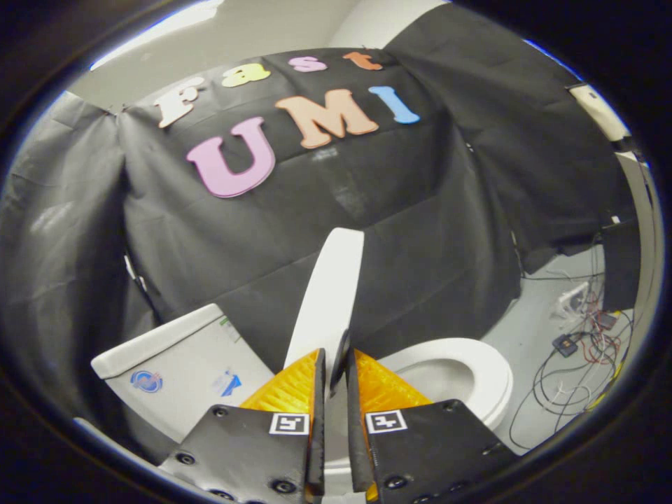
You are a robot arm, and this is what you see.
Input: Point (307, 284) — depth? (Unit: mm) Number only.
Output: 704
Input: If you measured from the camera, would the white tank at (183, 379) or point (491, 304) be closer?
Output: white tank at (183, 379)
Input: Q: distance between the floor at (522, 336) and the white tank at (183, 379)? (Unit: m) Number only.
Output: 1.044
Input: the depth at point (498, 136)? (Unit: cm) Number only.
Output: 76.4
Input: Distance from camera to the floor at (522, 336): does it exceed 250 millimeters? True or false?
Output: true
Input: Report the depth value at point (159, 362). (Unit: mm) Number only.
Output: 215
